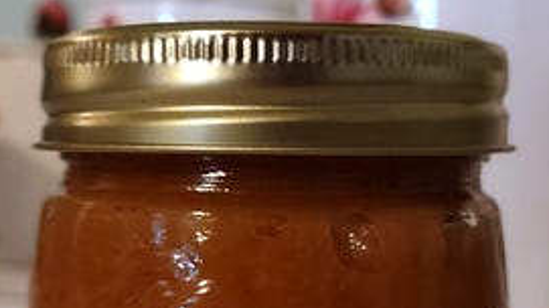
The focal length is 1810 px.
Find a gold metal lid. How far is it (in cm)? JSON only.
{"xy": [274, 88], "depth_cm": 29.3}
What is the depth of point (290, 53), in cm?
29.3
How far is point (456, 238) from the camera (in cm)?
30.6
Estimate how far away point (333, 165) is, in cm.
29.8
